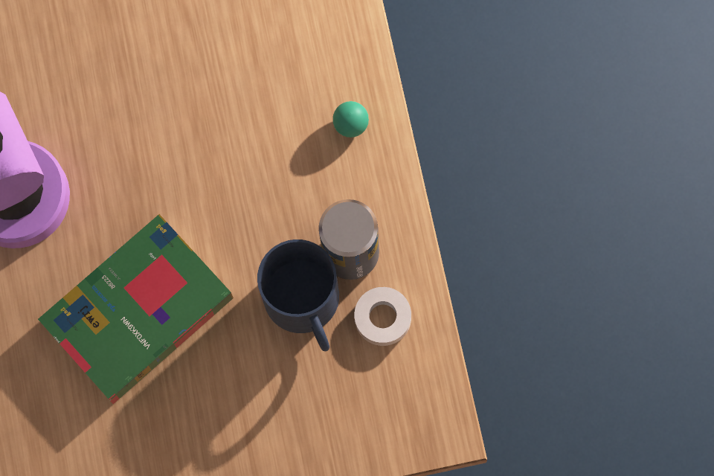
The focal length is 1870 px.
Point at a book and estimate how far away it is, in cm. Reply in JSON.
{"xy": [136, 309], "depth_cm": 214.8}
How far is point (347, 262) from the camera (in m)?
2.097
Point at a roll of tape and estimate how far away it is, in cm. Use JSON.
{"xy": [382, 299], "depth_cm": 215.7}
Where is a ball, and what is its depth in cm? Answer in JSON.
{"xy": [350, 119], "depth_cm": 218.8}
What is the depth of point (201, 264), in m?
2.159
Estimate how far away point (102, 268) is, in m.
2.160
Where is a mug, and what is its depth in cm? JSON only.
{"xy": [299, 288], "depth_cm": 217.8}
